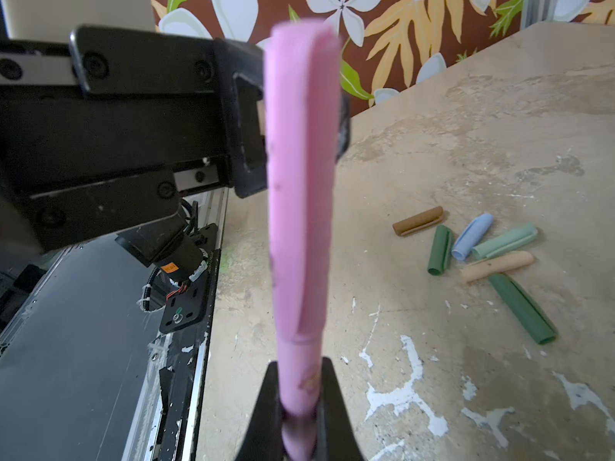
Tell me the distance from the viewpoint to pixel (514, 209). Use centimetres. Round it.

Approx. 29 cm

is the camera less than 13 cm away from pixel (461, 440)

Nope

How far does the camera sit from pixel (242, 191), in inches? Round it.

Approx. 5 in

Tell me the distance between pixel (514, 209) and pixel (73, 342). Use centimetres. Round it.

Approx. 67 cm

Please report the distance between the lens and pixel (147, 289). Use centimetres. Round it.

Approx. 44 cm

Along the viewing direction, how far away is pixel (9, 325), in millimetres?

Approx. 560 mm

